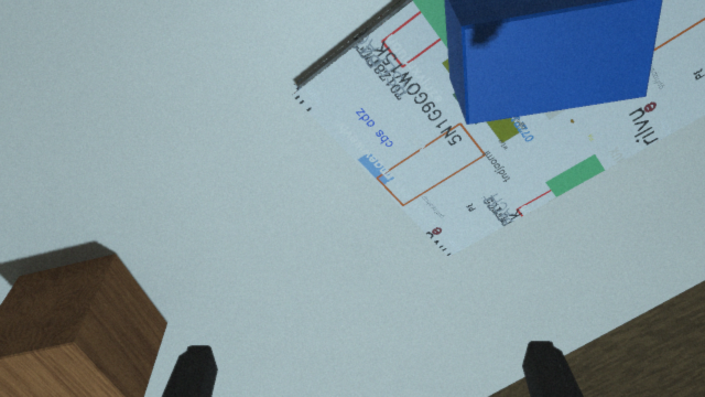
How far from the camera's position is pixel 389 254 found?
30.6 cm

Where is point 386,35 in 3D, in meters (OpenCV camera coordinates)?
(0.014, -0.065, 0.219)

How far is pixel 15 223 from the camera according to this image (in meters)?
0.288

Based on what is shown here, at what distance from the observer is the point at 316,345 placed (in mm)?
354

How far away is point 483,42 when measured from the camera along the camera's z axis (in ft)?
0.589

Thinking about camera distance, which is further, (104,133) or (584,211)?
(584,211)

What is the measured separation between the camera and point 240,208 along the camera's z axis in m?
0.285

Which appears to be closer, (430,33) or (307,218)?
(430,33)

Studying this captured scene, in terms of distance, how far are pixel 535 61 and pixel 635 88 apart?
38 millimetres

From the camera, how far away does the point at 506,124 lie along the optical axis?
24.5 centimetres

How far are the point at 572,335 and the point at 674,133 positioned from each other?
0.151 meters

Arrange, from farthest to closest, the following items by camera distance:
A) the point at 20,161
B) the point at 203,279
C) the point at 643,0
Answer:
the point at 203,279 → the point at 20,161 → the point at 643,0

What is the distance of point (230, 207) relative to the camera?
28.4 cm

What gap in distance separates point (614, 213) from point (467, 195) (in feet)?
0.282

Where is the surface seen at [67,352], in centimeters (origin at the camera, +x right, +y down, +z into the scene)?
(-13.4, 7.2, 25.7)

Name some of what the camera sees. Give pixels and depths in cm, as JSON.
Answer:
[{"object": "cube", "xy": [78, 333], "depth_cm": 25.8}, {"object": "book", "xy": [495, 161], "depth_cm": 25.7}, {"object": "block", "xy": [548, 54], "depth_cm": 18.2}]

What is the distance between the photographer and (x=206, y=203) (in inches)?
11.11

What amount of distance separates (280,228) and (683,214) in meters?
0.216
